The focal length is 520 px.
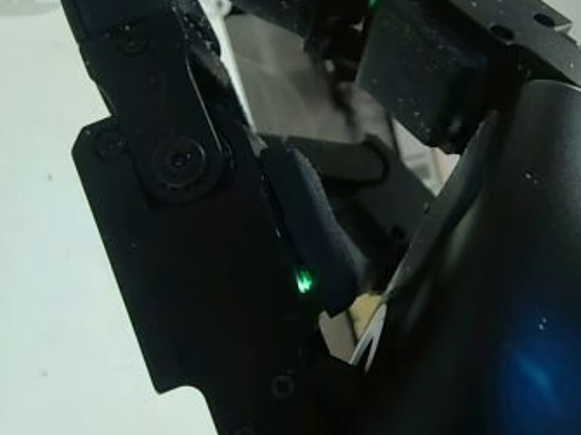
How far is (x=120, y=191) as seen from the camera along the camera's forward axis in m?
0.080

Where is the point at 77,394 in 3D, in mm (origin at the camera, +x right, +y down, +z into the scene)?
(-118, 99, 315)

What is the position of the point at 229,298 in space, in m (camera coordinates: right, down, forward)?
(-0.008, 0.011, 0.076)

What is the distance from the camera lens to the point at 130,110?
3.19 inches

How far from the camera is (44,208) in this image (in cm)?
31.7

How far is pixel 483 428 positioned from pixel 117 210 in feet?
0.187

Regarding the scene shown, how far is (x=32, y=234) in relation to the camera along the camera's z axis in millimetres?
307

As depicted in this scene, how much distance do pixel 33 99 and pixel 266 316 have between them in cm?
29.8

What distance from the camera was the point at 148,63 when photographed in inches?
3.22

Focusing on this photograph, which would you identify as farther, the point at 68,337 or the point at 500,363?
the point at 68,337

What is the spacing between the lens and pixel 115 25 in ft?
0.273

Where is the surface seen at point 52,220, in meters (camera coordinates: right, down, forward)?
(-0.134, 0.002, 0.320)

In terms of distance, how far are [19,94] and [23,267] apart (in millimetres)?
98

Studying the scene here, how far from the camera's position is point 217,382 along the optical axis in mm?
74

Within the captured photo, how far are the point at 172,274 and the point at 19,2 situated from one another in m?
0.314

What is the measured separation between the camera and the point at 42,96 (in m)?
0.328

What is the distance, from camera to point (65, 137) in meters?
0.338

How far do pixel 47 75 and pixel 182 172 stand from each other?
295 millimetres

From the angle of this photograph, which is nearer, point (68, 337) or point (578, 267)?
point (578, 267)
